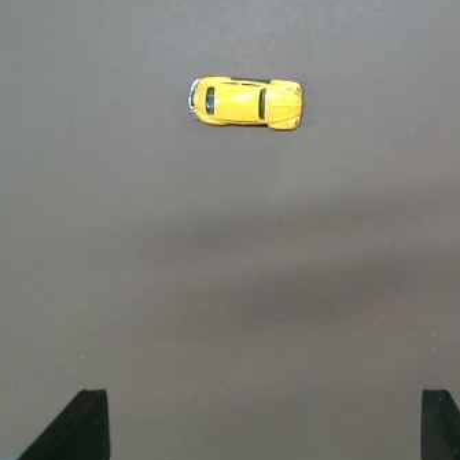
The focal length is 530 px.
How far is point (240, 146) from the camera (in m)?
0.543
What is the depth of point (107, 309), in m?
0.579
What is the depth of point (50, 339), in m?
0.586
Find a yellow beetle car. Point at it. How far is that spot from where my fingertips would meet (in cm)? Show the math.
Where the fingertips would meet: pixel (267, 400), depth: about 16.4 cm
Yellow beetle car: pixel (221, 100), depth: about 50.0 cm
Ahead = object depth - fingertip depth = 50.0 - 16.4 = 33.6 cm
Right of the fingertips: about -6.4 cm
Down from the fingertips: about -15.5 cm
Total distance = sqrt(ahead^2 + right^2 + down^2) = sqrt(33.6^2 + (-6.4)^2 + (-15.5)^2) = 37.6 cm
